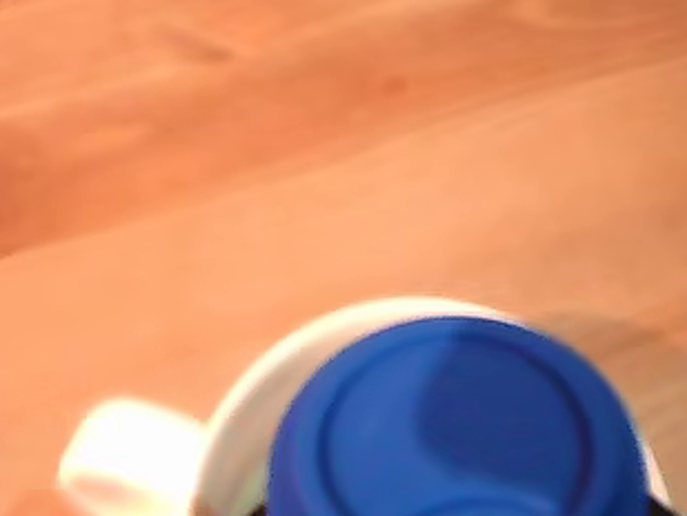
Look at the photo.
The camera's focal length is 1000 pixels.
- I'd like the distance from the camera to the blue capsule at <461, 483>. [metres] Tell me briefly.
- 0.091 m.
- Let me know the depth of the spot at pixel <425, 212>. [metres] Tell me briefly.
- Depth: 0.291 m.
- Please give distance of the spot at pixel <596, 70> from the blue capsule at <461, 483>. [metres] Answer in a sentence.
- I get 0.258 m.
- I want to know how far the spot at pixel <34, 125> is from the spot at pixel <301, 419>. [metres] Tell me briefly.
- Around 0.226 m, point to point.
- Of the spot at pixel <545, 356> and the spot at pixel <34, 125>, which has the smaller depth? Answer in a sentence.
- The spot at pixel <545, 356> is closer to the camera.
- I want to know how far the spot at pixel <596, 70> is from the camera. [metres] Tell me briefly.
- About 0.324 m from the camera.
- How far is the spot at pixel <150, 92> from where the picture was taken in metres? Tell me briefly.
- Roughly 0.307 m from the viewpoint.
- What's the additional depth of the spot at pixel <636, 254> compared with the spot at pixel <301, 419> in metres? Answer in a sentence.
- The gap is 0.192 m.
